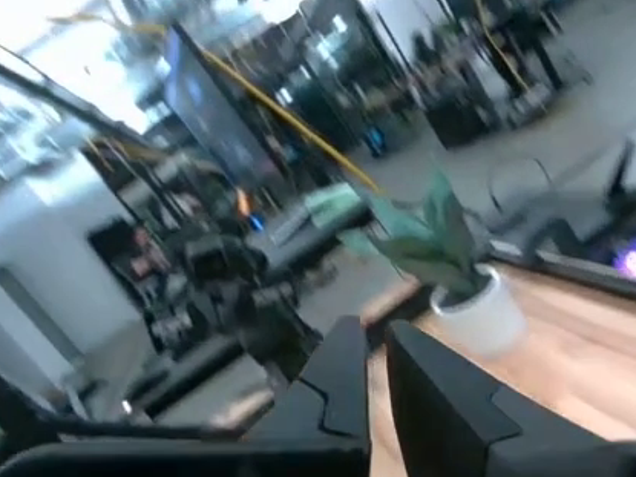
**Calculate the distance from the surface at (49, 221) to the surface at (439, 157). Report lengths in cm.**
~366.6 centimetres

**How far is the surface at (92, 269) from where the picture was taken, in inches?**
~181.3 inches

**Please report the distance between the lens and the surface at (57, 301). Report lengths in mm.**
~4533 millimetres

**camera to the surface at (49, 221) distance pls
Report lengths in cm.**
~445.7 centimetres

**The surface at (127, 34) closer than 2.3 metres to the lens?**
No

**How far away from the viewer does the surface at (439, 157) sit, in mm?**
~4891 millimetres

